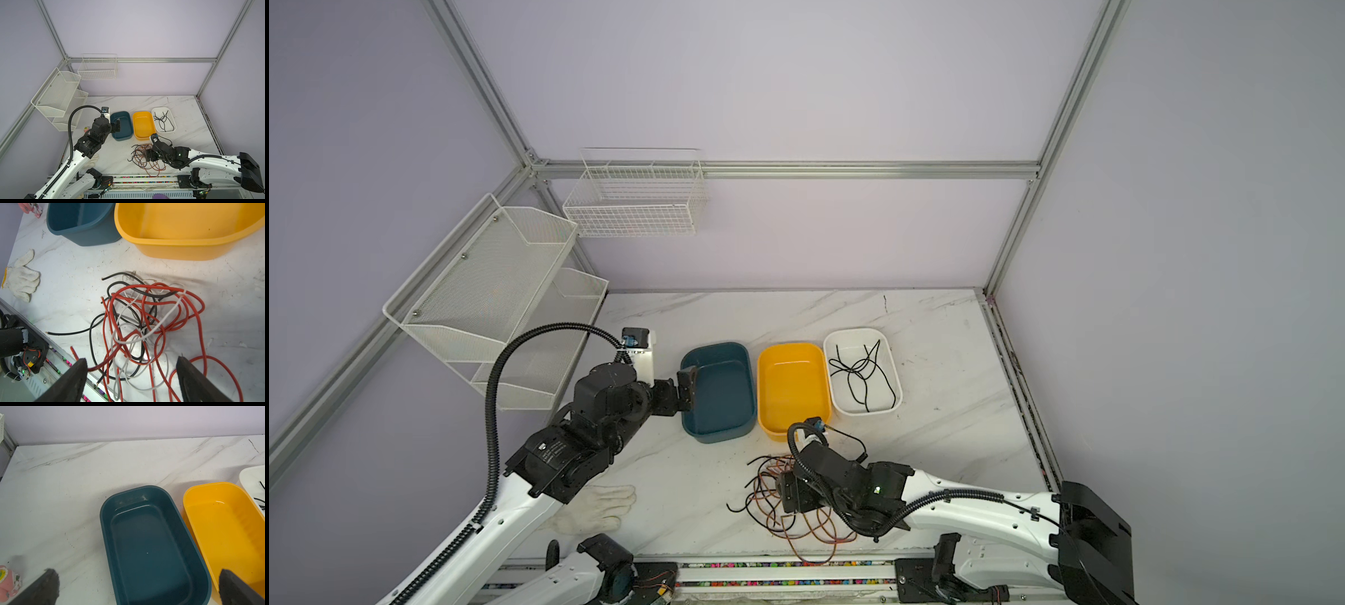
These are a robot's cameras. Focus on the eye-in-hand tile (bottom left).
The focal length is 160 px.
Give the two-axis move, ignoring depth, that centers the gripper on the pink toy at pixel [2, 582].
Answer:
231 millimetres left and 168 millimetres down
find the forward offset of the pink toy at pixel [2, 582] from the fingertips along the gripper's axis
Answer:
Around 117 millimetres
